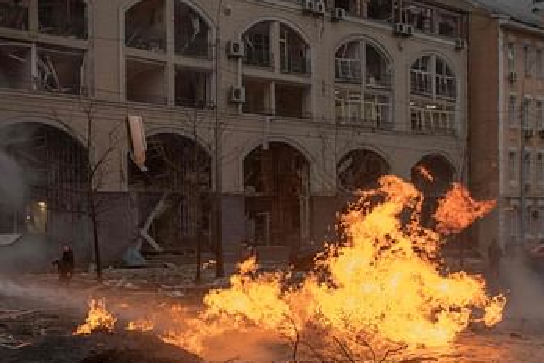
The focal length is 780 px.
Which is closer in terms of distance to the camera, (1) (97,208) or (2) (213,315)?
(2) (213,315)

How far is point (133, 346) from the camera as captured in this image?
11.1m

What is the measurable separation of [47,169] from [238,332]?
22385mm

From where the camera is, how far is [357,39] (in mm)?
49448

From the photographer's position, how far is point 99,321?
539 inches

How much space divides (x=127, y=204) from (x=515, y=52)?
35318 mm

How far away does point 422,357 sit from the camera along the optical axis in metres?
13.3

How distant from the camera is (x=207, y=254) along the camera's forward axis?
3869 centimetres

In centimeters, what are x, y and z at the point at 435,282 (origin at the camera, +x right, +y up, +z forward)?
(306, -195, 1545)

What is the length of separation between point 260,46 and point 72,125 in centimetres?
1471

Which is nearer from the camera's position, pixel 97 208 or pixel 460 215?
pixel 97 208

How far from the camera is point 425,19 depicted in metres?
55.9

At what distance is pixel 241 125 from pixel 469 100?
23274 millimetres

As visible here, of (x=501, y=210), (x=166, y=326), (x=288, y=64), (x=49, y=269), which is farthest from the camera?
(x=501, y=210)

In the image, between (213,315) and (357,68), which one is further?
(357,68)

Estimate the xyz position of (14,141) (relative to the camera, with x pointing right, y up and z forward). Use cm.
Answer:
(-1137, 181, 3336)

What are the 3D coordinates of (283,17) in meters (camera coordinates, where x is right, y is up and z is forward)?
(0.49, 9.02, 44.63)

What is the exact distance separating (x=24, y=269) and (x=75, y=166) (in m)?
6.58

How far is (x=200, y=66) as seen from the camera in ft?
133

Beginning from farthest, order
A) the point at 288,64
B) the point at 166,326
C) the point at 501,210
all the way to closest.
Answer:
1. the point at 501,210
2. the point at 288,64
3. the point at 166,326

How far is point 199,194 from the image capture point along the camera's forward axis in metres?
36.0

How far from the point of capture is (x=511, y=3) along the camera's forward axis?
260 feet

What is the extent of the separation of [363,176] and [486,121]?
13.3 metres
